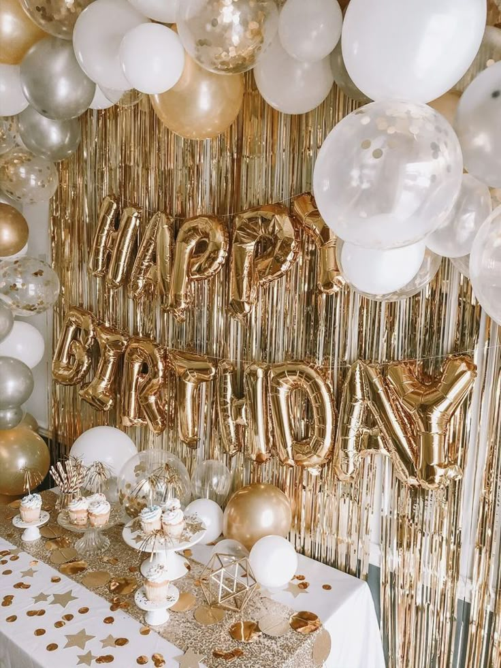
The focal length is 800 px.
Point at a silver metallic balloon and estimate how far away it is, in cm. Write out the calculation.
Location: (56, 80)
Endpoints: (37, 42), (75, 117)
Size in pixels = sqrt((75 - 37)**2 + (117 - 42)**2) = 84 px
Actual size ~ 23.0 cm
Depth = focal length * actual size / size in pixels = 800 * 23.0 / 84 = 219.0 cm
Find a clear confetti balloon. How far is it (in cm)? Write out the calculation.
Location: (212, 481)
Endpoints: (205, 459), (219, 504)
Size in pixels = sqrt((219 - 205)**2 + (504 - 459)**2) = 47 px
Actual size ~ 14.6 cm
Depth = focal length * actual size / size in pixels = 800 * 14.6 / 47 = 248.5 cm
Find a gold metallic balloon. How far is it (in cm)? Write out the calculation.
Location: (200, 102)
Endpoints: (157, 115), (243, 89)
Size in pixels = sqrt((243 - 157)**2 + (115 - 89)**2) = 90 px
Actual size ~ 22.8 cm
Depth = focal length * actual size / size in pixels = 800 * 22.8 / 90 = 202.7 cm
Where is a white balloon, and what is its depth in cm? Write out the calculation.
Location: (388, 173)
Endpoints: (332, 228), (444, 119)
Size in pixels = sqrt((444 - 332)**2 + (228 - 119)**2) = 156 px
Actual size ~ 30.2 cm
Depth = focal length * actual size / size in pixels = 800 * 30.2 / 156 = 154.9 cm
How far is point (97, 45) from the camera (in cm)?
199.3
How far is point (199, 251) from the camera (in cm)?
240.8
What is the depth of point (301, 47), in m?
1.848
